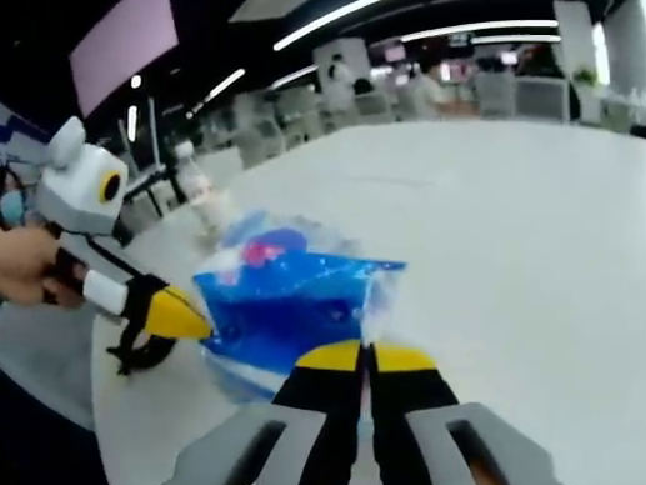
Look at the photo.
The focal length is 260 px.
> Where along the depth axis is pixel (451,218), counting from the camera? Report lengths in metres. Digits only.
0.294
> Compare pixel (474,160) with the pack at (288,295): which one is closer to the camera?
pack at (288,295)
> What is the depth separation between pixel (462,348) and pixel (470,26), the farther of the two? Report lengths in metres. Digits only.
2.822
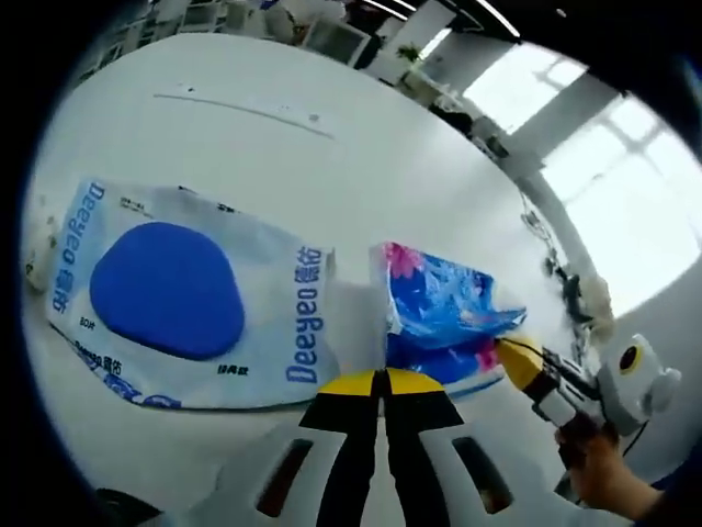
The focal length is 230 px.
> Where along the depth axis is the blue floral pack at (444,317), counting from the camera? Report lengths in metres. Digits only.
0.135
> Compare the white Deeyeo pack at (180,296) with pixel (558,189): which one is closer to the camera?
white Deeyeo pack at (180,296)
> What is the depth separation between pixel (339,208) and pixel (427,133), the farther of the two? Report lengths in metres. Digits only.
0.293
